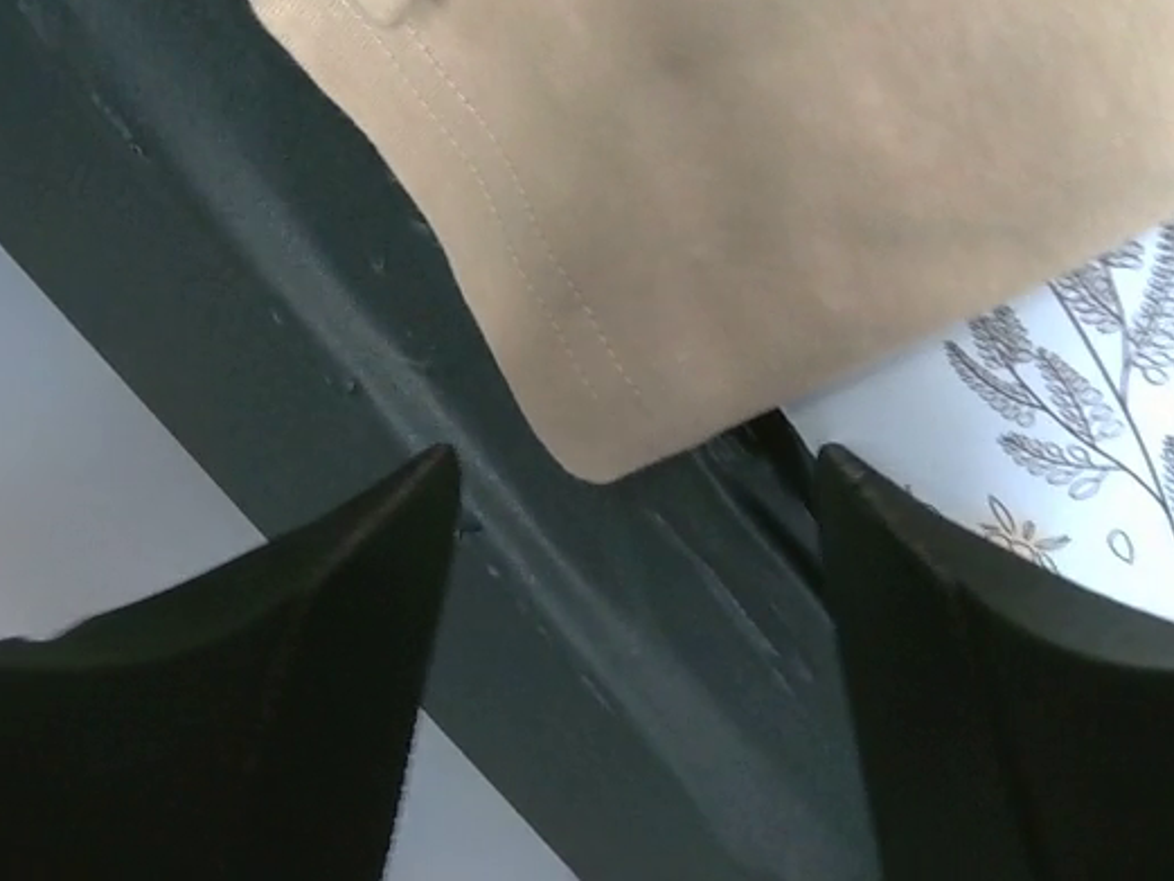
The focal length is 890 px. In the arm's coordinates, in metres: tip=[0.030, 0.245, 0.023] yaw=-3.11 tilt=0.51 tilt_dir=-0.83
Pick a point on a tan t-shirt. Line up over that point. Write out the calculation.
Tan t-shirt: pixel (823, 93)
Where the gripper would land: (651, 438)
Gap right in the picture ~ 0.024 m
Gap up in the picture ~ 0.061 m
Picture right, in the arm's axes = (cos(yaw), sin(yaw)) = (cos(-3.11), sin(-3.11)) = (-1.000, -0.032)
Picture up, in the arm's axes = (-sin(yaw), cos(yaw)) = (0.032, -1.000)
Move = gap right * picture right + gap up * picture up = 0.024 * (-1.000, -0.032) + 0.061 * (0.032, -1.000) = (-0.022, -0.062) m
Target = tip + move = (0.030, 0.245) + (-0.022, -0.062) = (0.008, 0.183) m
Distance to move = sqrt((-0.022)**2 + (-0.062)**2) = 0.066 m
Lined up to begin with (within 0.02 m)? 0.066 >= 0.02, so no
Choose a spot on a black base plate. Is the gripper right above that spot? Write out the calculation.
Black base plate: pixel (149, 93)
Where the gripper would land: (651, 438)
Gap right in the picture ~ -0.098 m
Gap up in the picture ~ 0.053 m
Picture right, in the arm's axes = (cos(yaw), sin(yaw)) = (cos(-3.11), sin(-3.11)) = (-1.000, -0.032)
Picture up, in the arm's axes = (-sin(yaw), cos(yaw)) = (0.032, -1.000)
Move = gap right * picture right + gap up * picture up = -0.098 * (-1.000, -0.032) + 0.053 * (0.032, -1.000) = (0.100, -0.050) m
Target = tip + move = (0.030, 0.245) + (0.100, -0.050) = (0.130, 0.195) m
Distance to move = sqrt(0.100**2 + (-0.050)**2) = 0.112 m
Lined up (within 0.02 m)? 0.112 >= 0.02, so no
